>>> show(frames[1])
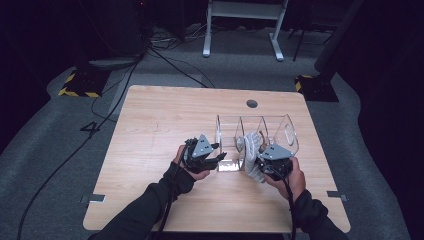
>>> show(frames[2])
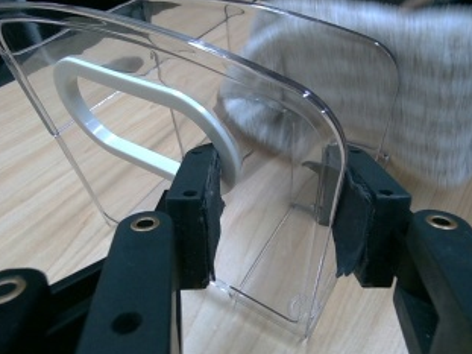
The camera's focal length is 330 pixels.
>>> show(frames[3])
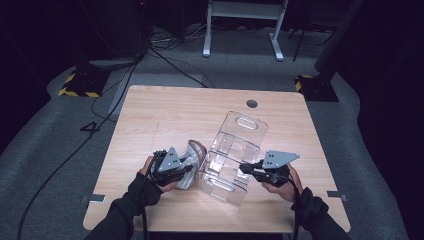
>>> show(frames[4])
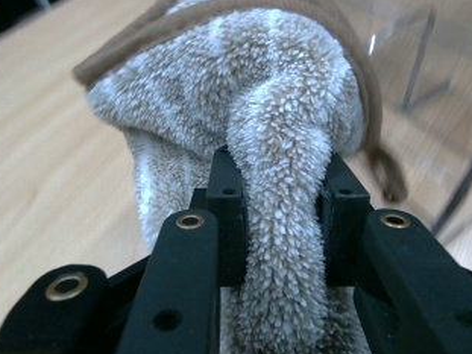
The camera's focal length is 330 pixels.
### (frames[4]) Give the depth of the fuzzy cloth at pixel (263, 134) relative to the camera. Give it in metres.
0.093

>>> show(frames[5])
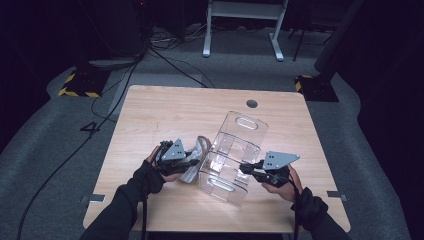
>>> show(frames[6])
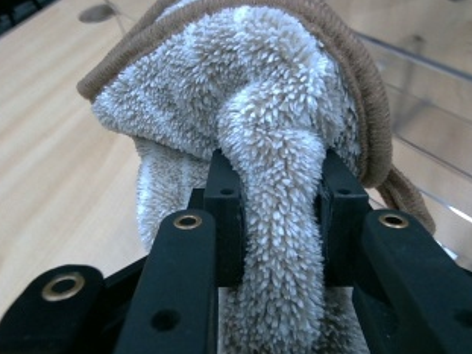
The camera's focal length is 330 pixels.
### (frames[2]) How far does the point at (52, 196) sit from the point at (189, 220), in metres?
0.218

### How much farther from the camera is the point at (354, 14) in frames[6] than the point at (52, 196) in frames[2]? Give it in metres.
0.076

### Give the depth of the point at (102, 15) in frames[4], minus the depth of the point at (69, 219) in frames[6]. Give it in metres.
0.178

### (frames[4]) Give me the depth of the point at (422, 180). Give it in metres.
0.193

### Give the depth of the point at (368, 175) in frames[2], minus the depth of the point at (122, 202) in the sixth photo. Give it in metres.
-0.134

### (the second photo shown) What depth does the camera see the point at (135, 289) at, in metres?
0.057

